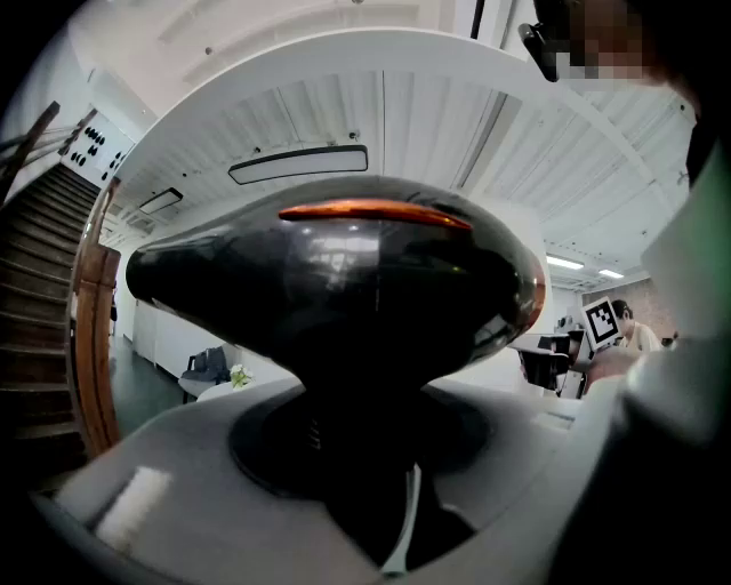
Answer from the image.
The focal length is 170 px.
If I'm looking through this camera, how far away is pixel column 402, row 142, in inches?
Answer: 45.1 inches
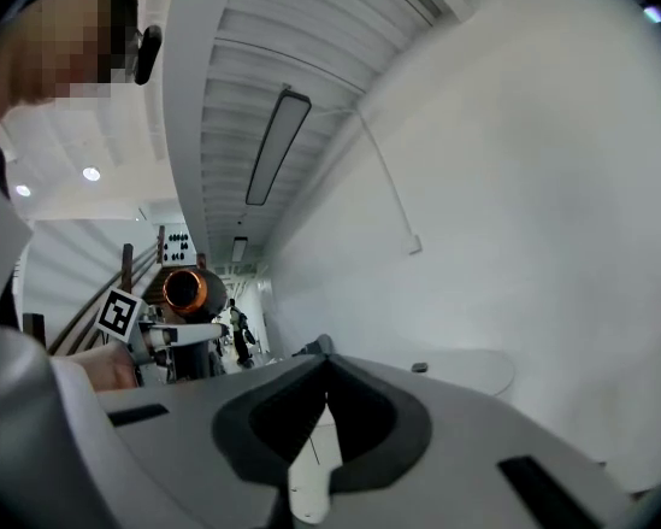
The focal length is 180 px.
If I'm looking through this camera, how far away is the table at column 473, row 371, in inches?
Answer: 26.2 inches
